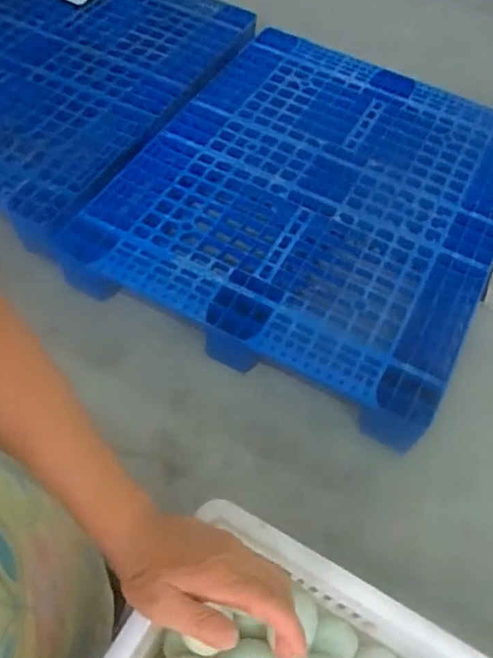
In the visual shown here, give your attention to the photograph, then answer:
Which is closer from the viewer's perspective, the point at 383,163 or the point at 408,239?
the point at 408,239

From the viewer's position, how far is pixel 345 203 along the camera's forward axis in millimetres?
1527

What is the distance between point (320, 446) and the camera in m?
1.30

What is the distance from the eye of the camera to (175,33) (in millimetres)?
1990

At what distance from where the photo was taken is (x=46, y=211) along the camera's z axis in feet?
5.00

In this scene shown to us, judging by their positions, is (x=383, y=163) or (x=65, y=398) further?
(x=383, y=163)

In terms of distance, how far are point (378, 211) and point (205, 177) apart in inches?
19.48

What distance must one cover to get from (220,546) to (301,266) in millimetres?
1089

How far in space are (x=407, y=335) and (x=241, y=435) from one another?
472mm

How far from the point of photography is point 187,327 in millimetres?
1443

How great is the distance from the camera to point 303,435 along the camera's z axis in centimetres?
132.6

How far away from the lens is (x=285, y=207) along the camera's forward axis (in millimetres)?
1537

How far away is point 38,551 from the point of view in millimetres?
463

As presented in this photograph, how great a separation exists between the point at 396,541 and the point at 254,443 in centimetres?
40.1

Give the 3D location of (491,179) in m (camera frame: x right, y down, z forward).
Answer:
(0.707, -0.429, 1.581)

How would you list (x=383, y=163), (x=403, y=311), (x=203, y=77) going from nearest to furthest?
1. (x=403, y=311)
2. (x=383, y=163)
3. (x=203, y=77)

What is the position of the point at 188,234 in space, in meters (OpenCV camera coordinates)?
(-0.152, -0.250, 1.482)

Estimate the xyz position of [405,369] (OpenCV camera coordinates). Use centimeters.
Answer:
(35.5, 9.2, 120.8)

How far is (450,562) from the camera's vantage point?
1193mm

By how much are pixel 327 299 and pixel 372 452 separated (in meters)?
0.38

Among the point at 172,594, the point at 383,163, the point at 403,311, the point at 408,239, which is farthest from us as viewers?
the point at 383,163

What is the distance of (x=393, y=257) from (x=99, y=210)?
0.81m

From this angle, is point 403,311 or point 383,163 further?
point 383,163
